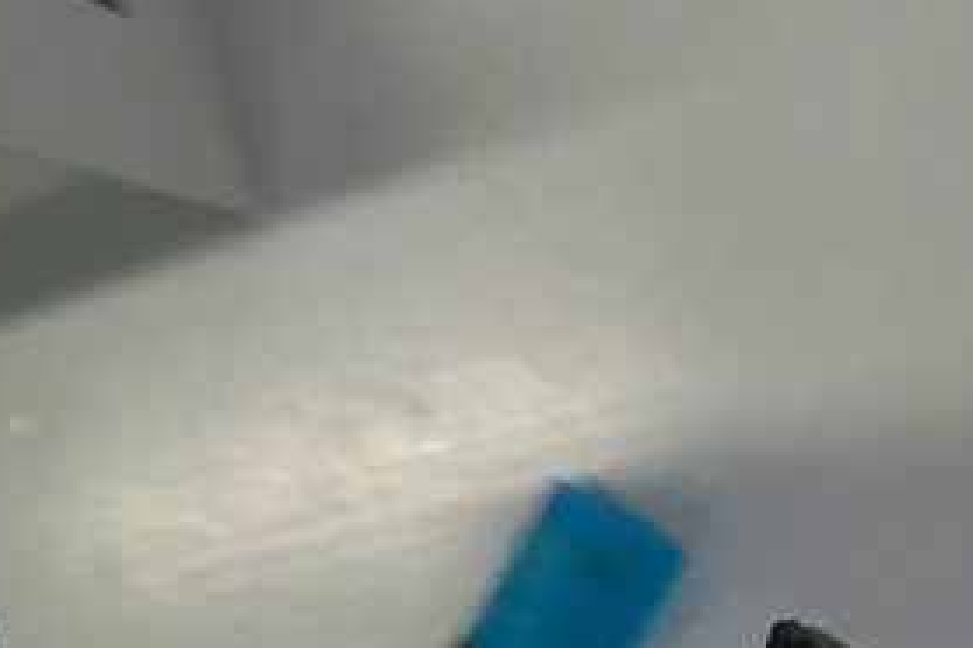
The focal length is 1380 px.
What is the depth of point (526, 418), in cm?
23.7
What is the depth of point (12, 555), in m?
0.27
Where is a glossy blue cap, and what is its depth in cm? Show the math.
Pixel: (593, 572)
Edges: (512, 563), (643, 636)
Size in the image = sqrt((643 - 512)^2 + (636 - 563)^2) = 150 px
Real size: about 2.4 cm
Distance = focal length * real size / size in the image = 1380 * 2.4 / 150 = 22.1 cm
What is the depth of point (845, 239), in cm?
21.9
